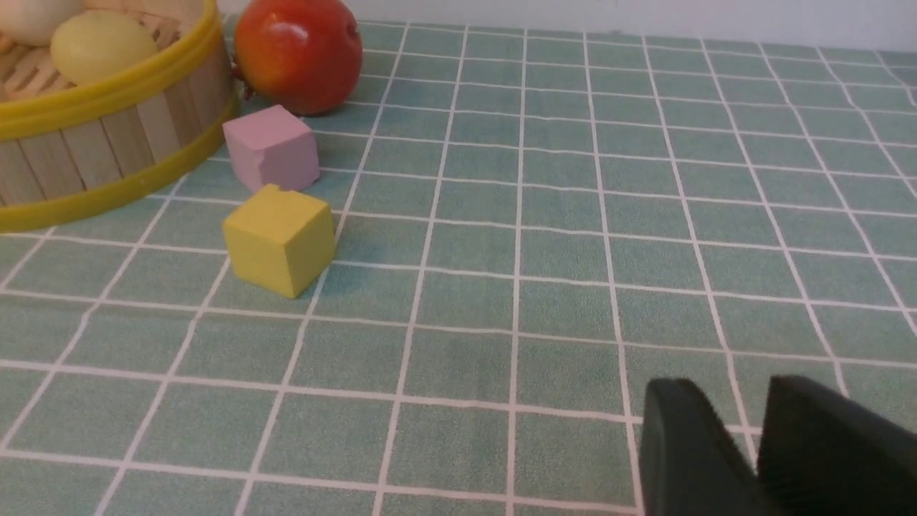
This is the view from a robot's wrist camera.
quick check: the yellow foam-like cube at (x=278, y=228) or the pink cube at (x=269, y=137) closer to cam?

The yellow foam-like cube sits closer.

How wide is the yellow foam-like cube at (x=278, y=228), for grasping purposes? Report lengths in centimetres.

Looks like 5.4 cm.

